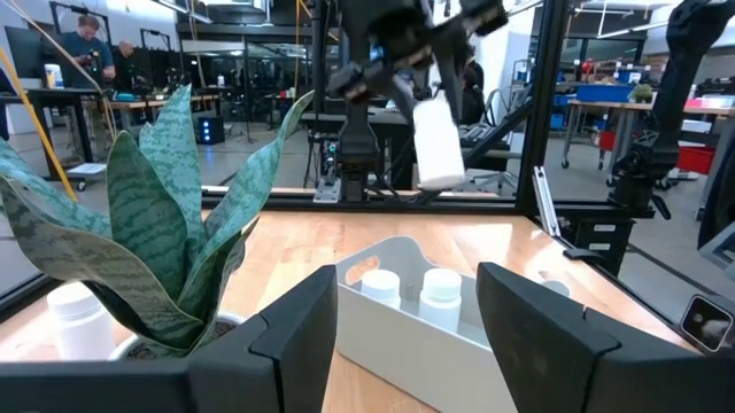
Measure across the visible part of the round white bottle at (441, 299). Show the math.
Real size ≈ 3.9 cm
Opposite edges: (420, 296), (461, 302)
Size in the image = √((461 − 420)² + (302 − 296)²) = 41 px
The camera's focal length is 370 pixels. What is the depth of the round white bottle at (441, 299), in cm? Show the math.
Distance = focal length × real size ÷ size in the image = 370 × 3.9 ÷ 41 = 35.2 cm
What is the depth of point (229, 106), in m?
4.85
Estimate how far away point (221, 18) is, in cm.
455.5
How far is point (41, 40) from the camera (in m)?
3.36
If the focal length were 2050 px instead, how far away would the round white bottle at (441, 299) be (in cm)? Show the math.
Distance = focal length × real size ÷ size in the image = 2050 × 3.9 ÷ 41 = 195.0 cm
